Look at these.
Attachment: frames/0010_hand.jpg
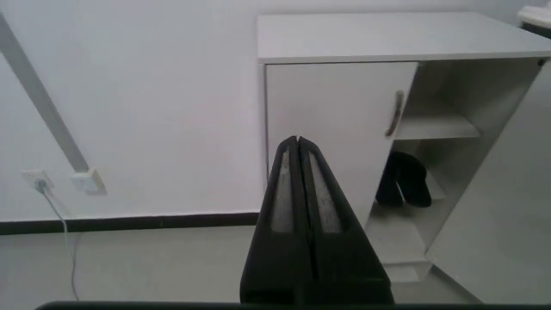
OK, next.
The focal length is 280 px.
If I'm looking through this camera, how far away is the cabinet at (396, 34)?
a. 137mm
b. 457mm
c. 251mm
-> b
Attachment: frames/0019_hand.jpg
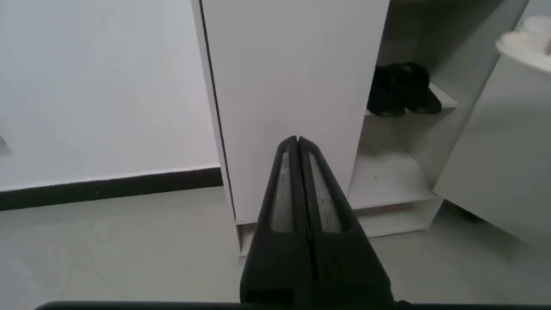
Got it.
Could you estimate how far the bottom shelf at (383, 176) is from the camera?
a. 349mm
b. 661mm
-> b
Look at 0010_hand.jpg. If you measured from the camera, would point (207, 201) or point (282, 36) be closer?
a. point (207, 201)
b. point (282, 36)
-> b
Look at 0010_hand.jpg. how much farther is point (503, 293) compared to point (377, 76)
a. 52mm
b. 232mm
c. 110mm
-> b
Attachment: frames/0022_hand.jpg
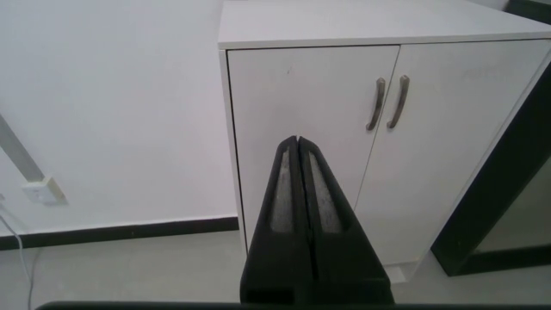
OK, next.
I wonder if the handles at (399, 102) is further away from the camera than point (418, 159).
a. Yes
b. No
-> b
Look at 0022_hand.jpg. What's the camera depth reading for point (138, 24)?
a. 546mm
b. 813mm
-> a
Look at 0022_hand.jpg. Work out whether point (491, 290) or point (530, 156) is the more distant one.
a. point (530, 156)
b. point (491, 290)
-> b
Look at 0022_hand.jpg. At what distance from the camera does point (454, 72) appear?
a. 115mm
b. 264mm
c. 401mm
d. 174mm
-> c
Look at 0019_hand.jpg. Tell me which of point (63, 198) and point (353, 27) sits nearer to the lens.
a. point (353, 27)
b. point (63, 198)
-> a
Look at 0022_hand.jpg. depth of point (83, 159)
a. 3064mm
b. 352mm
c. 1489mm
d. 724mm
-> d
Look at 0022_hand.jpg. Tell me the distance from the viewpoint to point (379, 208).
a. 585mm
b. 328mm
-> a
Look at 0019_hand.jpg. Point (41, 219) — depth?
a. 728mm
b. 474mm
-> a
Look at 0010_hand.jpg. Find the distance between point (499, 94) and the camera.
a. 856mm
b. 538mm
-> b
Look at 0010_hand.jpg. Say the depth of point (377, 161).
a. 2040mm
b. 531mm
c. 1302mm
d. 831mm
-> b
